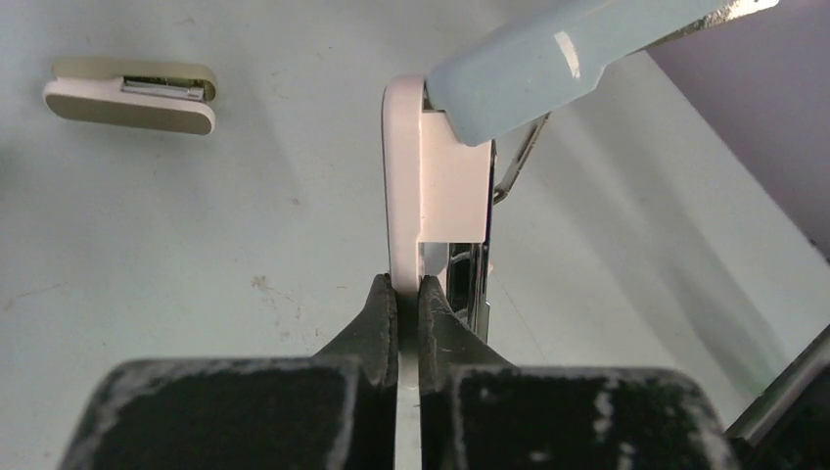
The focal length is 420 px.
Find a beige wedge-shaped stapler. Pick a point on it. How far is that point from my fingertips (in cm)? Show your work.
Where the fingertips would meet: pixel (410, 286), depth ≈ 14.9 cm
Beige wedge-shaped stapler: pixel (133, 93), depth ≈ 29.5 cm
Ahead = object depth − fingertip depth = 29.5 − 14.9 = 14.6 cm
Right of the fingertips ≈ -19.9 cm
Down from the fingertips ≈ -11.9 cm
Distance = √(ahead² + right² + down²) = √(14.6² + (-19.9)² + (-11.9)²) = 27.4 cm
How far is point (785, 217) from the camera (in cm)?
53.0
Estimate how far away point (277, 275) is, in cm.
29.6
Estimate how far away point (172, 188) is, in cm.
30.1
